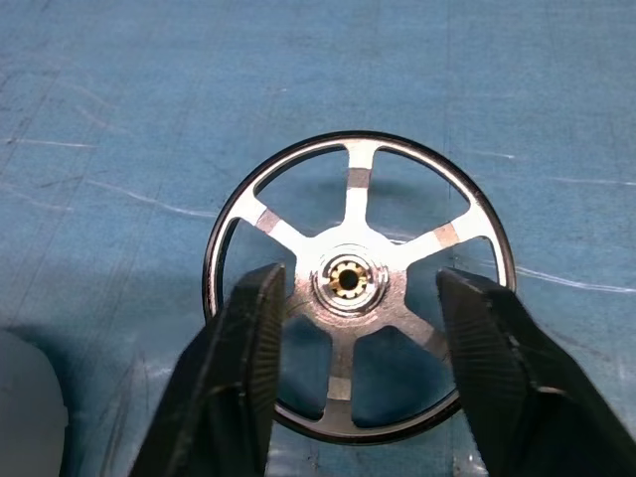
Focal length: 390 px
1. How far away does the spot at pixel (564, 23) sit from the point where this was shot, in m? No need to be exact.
Depth: 0.17 m.
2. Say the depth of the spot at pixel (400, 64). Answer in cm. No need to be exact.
I'd say 18 cm.
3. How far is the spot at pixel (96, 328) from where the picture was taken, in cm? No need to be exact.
Roughly 14 cm.
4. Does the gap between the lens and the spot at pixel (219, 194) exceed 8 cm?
Yes
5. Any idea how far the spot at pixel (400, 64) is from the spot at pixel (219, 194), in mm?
Looks like 100 mm.
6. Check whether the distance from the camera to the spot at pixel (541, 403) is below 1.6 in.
No
